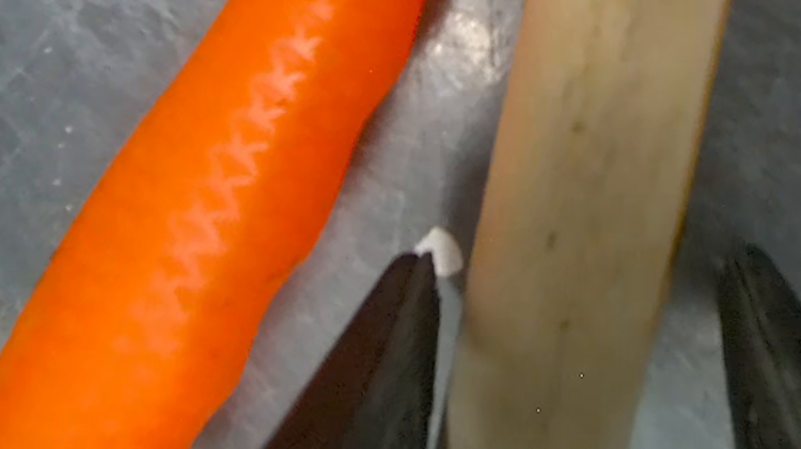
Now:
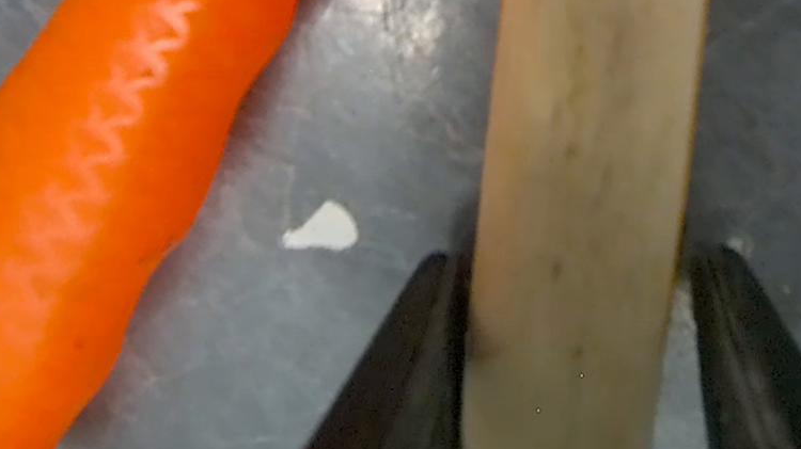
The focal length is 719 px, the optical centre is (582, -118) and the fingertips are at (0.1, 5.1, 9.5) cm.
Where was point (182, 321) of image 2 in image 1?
[297, 337]
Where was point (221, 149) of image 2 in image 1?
[341, 175]
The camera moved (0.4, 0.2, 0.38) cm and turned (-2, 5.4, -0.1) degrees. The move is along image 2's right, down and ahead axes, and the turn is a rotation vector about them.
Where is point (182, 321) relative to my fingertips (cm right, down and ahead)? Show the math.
Same point in image 1: (297, 337)
Lens distortion: small
Corrected for the turn = (297, 337) rotated by (2, -5.4, 0.1) degrees = (222, 321)
Parallax in x = 222 − 182 = 40 px
Pixels from centre = 222 − 582 = -360 px
Depth = (focal length × move right − pixels from centre × move ahead) ÷ parallax = (719 × 0.4 − (-360) × 0.38) ÷ 40 = (287.6 − (-136.8)) ÷ 40 = 424.4 ÷ 40 = 10.6 cm
Right of the camera ≈ -5.9 cm
Down from the camera ≈ 6.1 cm
Offset = (right, down, depth) − fingertips = (-5.9, 6.1, 10.6) − (0.1, 5.1, 9.5) = (-6.0, 1.0, 1.1) cm
Between the fingers? no
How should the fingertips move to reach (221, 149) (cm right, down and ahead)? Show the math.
Same point in image 1: (341, 175)
Lens distortion: small
Corrected for the turn = (341, 175) rotated by (2, -5.4, 0.1) degrees = (266, 156)
Parallax in x = 266 − 221 = 45 px
Pixels from centre = 266 − 582 = -316 px
Depth = (focal length × move right − pixels from centre × move ahead) ÷ parallax = (719 × 0.4 − (-316) × 0.38) ÷ 45 = (287.6 − (-120.08)) ÷ 45 = 407.68 ÷ 45 = 9.1 cm
Right of the camera ≈ -4.6 cm
Down from the camera ≈ 3.1 cm
Offset = (right, down, depth) − fingertips = (-4.6, 3.1, 9.1) − (0.1, 5.1, 9.5) = (-4.7, -2.0, -0.4) cm
Between the fingers? no
